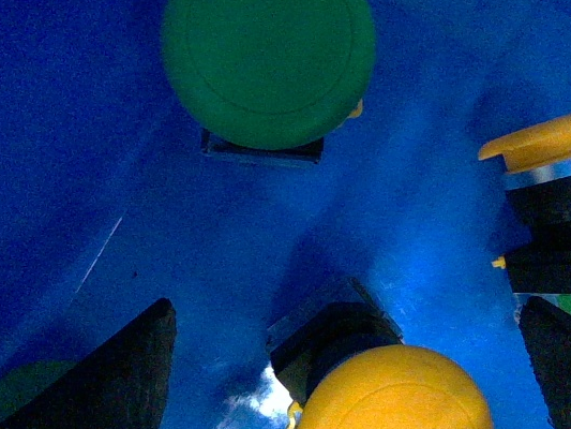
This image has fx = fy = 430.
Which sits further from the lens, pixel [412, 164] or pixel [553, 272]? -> Pixel [412, 164].
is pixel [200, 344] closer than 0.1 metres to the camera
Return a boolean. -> False
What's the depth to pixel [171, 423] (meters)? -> About 0.141 metres.
